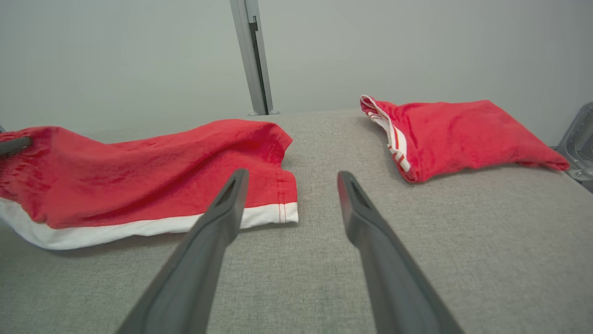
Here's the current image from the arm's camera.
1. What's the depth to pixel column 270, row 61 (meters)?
0.64 m
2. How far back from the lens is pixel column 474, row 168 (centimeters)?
24 cm
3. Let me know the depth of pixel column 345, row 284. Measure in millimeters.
167 mm
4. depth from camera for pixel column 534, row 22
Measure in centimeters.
53 cm
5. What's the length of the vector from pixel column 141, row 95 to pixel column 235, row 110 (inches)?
12 in
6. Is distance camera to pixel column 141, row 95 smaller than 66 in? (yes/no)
Yes
